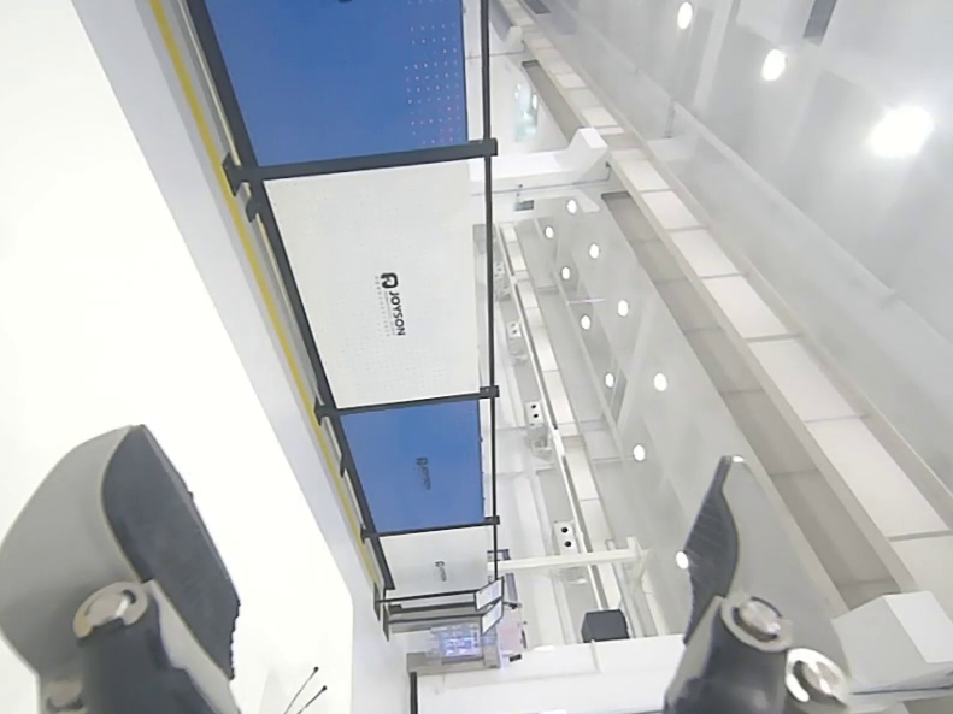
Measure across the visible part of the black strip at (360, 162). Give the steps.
Real size ≈ 88.2 cm
Opposite edges: (242, 176), (497, 146)
Size in the image = √((497 - 242)² + (176 - 146)²) = 257 px
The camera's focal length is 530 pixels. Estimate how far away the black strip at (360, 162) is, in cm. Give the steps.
Depth = focal length · real size / size in the image = 530 · 88.2 / 257 = 181.9 cm
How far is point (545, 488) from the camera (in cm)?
530.2
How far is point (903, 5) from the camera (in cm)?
312.0
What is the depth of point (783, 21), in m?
3.86
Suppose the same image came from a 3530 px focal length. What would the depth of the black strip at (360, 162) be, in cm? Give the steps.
Depth = focal length · real size / size in the image = 3530 · 88.2 / 257 = 1211.5 cm
